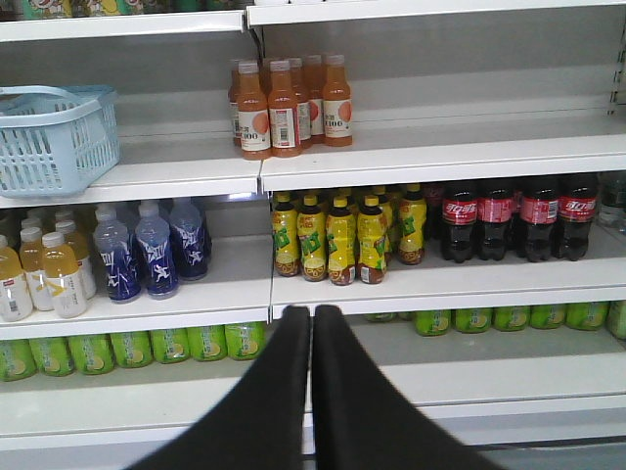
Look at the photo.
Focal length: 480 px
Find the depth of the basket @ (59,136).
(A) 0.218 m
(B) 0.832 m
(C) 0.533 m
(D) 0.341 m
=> (B) 0.832 m
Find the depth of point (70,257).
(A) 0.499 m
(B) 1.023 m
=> (B) 1.023 m
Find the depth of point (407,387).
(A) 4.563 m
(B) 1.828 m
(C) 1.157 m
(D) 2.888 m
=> (C) 1.157 m
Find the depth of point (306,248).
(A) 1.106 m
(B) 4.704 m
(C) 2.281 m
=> (A) 1.106 m
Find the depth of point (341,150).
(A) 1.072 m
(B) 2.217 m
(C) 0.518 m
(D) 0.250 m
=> (A) 1.072 m
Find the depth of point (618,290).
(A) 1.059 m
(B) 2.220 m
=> (A) 1.059 m
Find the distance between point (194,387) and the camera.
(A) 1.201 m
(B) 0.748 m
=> (A) 1.201 m
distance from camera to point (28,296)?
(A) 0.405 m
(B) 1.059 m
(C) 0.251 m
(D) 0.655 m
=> (B) 1.059 m
